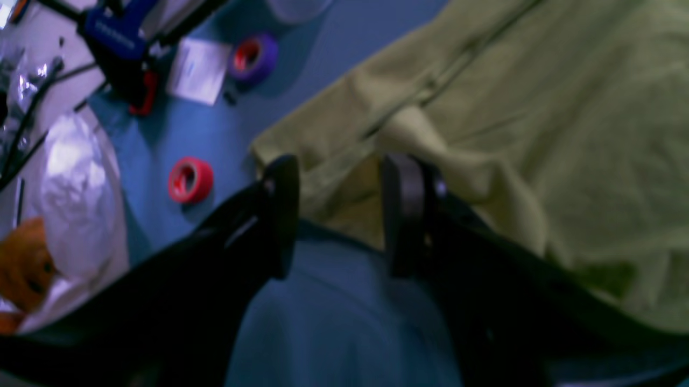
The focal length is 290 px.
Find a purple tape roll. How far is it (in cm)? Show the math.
Position in the image: (254, 54)
Edges: (232, 77), (276, 42)
Apparent size = √((276 − 232)² + (77 − 42)²) = 56 px
Actual size ≈ 5.5 cm
Depth = focal length × actual size / apparent size = 290 × 5.5 / 56 = 28.5 cm
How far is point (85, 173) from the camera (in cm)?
27.6
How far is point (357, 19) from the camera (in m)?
0.256
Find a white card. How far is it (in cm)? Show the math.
Position in the image: (199, 65)
Edges: (190, 99), (206, 41)
Apparent size = √((206 − 190)² + (99 − 41)²) = 60 px
Actual size ≈ 7.1 cm
Depth = focal length × actual size / apparent size = 290 × 7.1 / 60 = 34.3 cm
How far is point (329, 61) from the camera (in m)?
0.259
